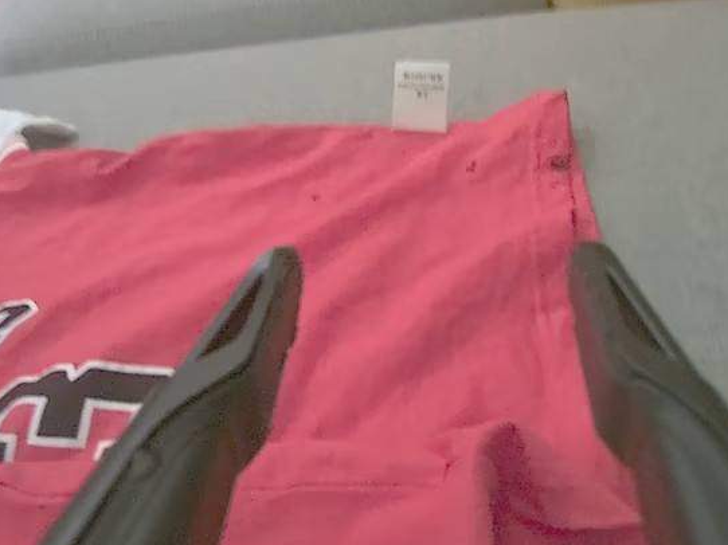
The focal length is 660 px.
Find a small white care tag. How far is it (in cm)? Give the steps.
Pixel: (419, 75)
Endpoints: (419, 130), (422, 61)
Apparent size = √((422 - 419)² + (130 - 61)²) = 69 px
Actual size ≈ 3.1 cm
Depth = focal length · actual size / apparent size = 660 · 3.1 / 69 = 29.7 cm
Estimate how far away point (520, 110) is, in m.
0.303
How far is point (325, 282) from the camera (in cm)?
25.0
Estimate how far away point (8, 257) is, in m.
0.290
